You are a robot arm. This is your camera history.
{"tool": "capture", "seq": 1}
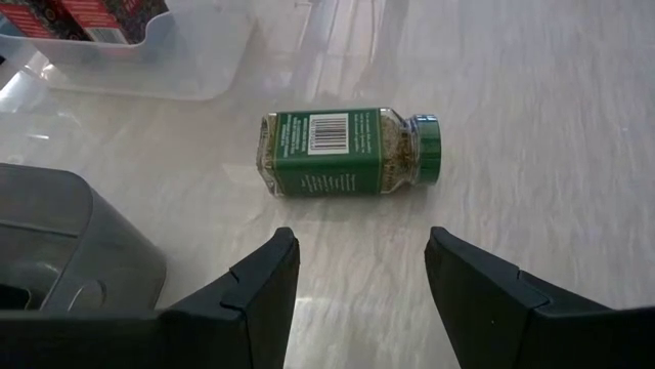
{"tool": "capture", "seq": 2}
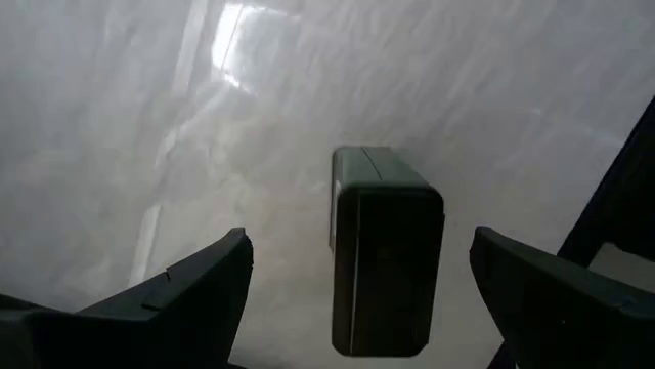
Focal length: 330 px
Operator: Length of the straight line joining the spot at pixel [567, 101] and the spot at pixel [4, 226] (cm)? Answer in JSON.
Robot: {"answer_cm": 31.2}
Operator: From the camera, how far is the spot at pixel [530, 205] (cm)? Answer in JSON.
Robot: {"answer_cm": 18.6}
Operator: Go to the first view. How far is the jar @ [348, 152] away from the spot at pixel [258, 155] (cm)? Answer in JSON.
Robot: {"answer_cm": 5.3}
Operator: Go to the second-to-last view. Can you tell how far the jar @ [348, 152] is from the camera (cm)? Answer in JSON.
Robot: {"answer_cm": 18.9}
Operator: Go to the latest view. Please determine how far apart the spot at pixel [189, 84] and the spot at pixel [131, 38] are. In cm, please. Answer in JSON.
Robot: {"answer_cm": 3.3}
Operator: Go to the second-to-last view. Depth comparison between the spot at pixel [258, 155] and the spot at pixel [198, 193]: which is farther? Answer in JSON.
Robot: {"answer": "spot at pixel [198, 193]"}
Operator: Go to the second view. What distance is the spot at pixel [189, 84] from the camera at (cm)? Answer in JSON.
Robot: {"answer_cm": 16.4}
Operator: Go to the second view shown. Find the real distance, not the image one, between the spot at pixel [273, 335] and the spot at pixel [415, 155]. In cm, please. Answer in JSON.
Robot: {"answer_cm": 14.0}
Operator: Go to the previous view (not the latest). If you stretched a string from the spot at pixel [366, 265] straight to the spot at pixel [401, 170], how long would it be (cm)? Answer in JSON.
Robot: {"answer_cm": 6.1}
